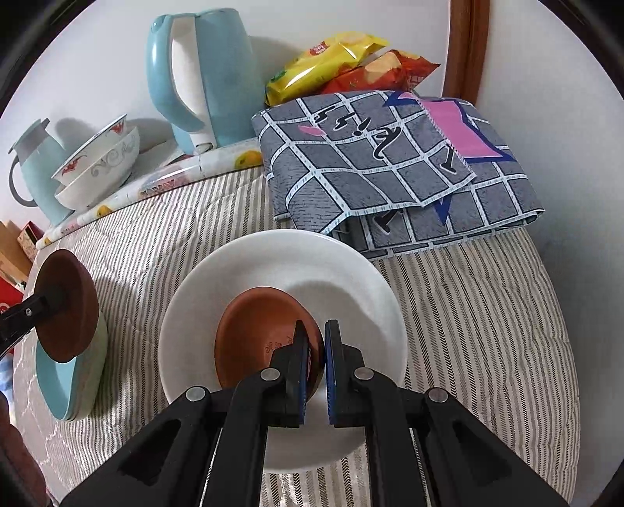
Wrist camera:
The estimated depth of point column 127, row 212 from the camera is 255 mm.
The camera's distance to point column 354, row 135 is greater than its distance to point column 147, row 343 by 37 mm.
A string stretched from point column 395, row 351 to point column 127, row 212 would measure 358 mm.
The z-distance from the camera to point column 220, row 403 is 67 mm.
